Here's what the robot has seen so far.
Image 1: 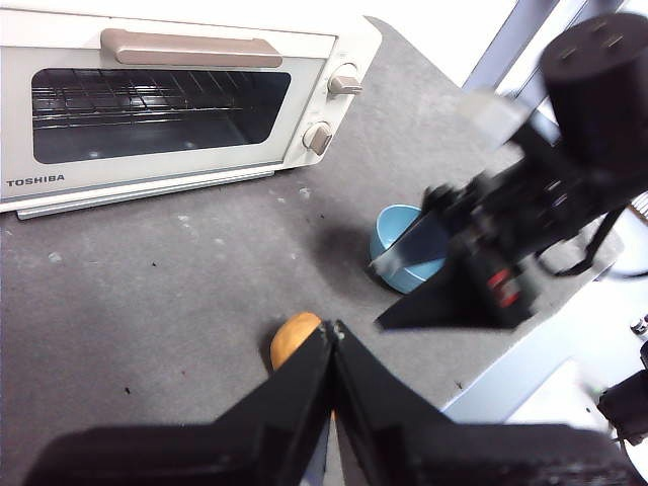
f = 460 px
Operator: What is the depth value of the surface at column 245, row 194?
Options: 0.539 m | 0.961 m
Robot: 0.539 m
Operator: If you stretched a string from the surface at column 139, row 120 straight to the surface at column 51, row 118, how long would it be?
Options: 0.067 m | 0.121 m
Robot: 0.067 m
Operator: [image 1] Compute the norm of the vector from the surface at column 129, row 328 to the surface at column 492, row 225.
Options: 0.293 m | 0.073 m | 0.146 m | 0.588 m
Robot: 0.293 m
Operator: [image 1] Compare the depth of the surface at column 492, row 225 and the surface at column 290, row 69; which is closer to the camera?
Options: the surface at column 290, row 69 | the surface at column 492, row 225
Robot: the surface at column 492, row 225
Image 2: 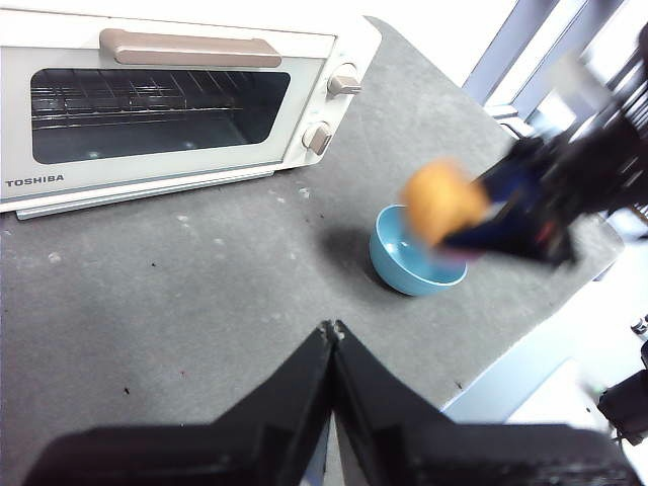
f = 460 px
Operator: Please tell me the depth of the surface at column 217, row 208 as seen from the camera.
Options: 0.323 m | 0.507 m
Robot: 0.507 m
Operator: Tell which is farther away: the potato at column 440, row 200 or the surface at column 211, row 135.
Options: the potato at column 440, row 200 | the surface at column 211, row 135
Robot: the surface at column 211, row 135
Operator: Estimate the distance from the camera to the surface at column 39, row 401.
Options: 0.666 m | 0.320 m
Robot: 0.320 m
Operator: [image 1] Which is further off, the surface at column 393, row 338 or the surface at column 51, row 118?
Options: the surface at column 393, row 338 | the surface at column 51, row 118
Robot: the surface at column 393, row 338
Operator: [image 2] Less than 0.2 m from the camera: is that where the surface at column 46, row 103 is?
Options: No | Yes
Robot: No
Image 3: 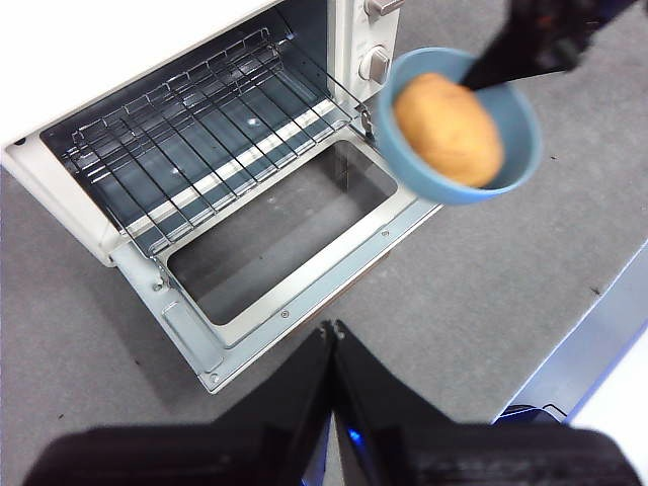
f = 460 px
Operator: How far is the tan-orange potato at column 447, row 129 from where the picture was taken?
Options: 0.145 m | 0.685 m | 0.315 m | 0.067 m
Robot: 0.315 m
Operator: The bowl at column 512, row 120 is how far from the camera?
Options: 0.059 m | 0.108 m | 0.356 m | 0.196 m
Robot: 0.356 m
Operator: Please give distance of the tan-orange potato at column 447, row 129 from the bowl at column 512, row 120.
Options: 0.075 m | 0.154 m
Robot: 0.075 m
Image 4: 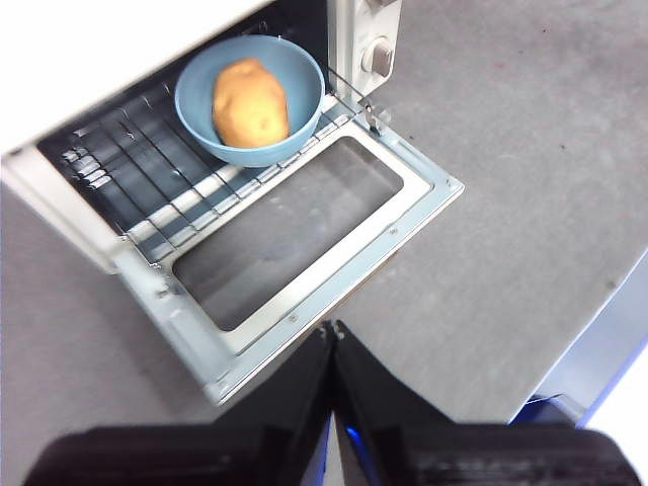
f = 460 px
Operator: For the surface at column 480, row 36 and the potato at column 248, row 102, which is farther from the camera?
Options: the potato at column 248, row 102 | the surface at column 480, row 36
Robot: the surface at column 480, row 36
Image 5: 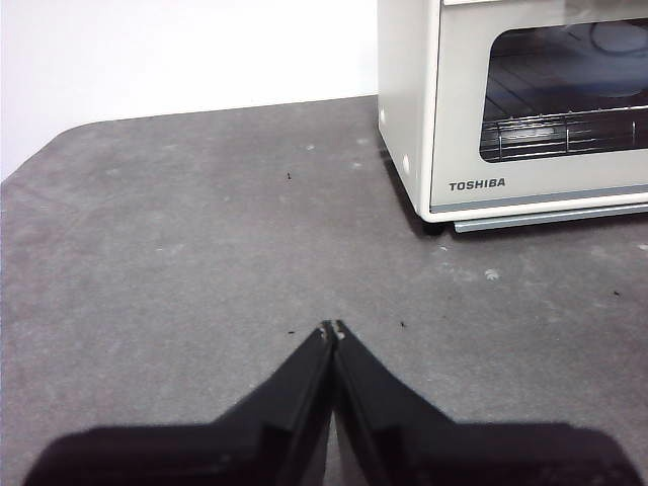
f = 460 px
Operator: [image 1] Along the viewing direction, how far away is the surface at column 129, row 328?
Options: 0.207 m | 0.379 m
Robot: 0.379 m
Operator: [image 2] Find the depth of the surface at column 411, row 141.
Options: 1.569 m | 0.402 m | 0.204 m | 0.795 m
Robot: 0.795 m
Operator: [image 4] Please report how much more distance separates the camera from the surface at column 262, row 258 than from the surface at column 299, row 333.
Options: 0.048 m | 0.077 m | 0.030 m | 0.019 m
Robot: 0.077 m
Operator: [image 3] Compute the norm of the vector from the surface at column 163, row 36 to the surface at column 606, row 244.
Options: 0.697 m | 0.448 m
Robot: 0.448 m
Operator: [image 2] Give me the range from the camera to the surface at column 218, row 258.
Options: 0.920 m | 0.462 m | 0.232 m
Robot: 0.462 m
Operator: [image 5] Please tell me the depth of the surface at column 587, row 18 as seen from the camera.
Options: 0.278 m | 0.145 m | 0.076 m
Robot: 0.278 m
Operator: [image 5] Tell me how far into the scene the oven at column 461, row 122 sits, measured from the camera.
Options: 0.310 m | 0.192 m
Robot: 0.310 m
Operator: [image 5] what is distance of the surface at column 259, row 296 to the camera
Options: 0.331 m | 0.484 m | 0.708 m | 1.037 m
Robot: 0.331 m
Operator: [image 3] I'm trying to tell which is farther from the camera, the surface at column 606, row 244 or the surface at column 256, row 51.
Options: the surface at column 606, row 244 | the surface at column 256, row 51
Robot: the surface at column 256, row 51
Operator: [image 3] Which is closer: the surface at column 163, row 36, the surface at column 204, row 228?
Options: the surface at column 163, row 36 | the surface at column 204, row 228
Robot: the surface at column 163, row 36
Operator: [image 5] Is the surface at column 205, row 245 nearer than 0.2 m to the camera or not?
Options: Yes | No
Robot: No
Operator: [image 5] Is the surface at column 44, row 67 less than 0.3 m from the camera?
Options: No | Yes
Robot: No
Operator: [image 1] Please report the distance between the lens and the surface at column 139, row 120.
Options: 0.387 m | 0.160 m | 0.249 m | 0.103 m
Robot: 0.387 m
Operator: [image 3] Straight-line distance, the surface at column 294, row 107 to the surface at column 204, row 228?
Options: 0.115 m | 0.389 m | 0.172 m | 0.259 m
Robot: 0.172 m
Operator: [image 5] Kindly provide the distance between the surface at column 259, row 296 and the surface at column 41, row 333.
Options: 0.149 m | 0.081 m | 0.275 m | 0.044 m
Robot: 0.149 m
